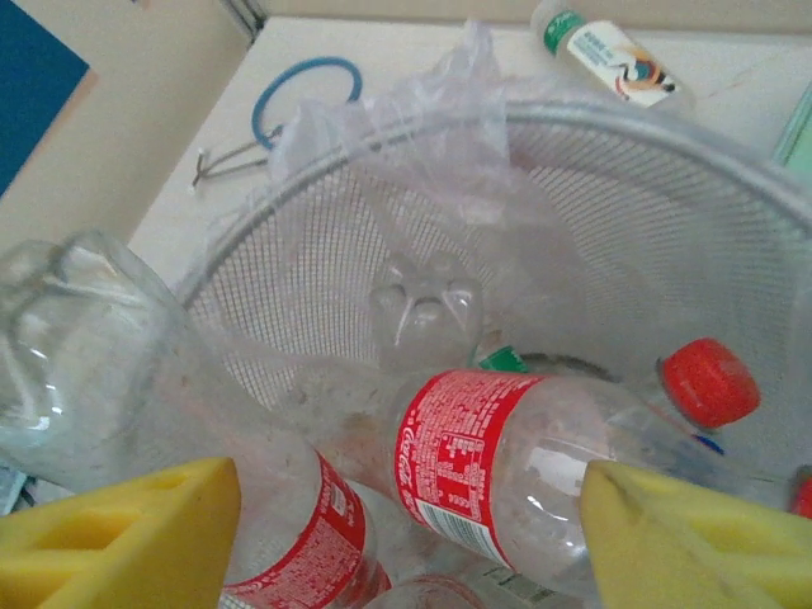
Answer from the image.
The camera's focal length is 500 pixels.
Question: Would the gripper still be short of the red-labelled bottle seen at column 501, row 476 after advancing 5 centimetres in the direction it points? Yes or no?
Answer: no

Question: Exercise: find the lateral displacement from the fingertips to the red-labelled bottle seen at column 501, row 476. Give it in centimeters.
Answer: Approximately 2.6 centimetres to the right.

